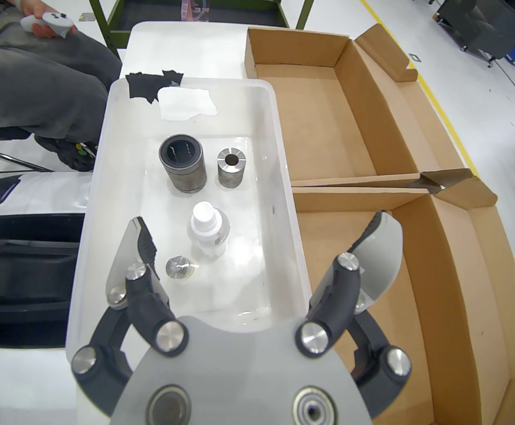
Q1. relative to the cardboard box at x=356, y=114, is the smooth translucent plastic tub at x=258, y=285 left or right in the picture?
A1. left

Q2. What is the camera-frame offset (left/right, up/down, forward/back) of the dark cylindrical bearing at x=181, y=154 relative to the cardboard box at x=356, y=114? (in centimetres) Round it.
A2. left 30, down 11 and back 11

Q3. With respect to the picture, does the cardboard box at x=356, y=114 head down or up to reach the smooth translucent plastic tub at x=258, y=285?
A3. down

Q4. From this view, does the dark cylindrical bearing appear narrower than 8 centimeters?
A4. Yes

